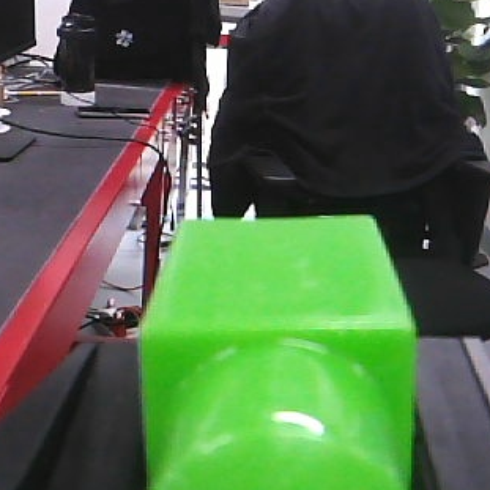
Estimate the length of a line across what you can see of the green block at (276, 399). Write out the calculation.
Physical size ≈ 3.0 cm
Endpoints: (142, 399), (416, 399)
Size in the image = 416 − 142 = 274 px
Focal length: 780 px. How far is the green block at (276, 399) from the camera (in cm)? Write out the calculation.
Depth = focal length × physical size ÷ size in the image = 780 × 3.0 ÷ 274 = 8.5 cm
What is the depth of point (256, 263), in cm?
9.7
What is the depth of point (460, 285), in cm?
170.2
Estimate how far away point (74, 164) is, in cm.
133.7
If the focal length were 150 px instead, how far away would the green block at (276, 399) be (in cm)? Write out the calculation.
Depth = focal length × physical size ÷ size in the image = 150 × 3.0 ÷ 274 = 1.6 cm
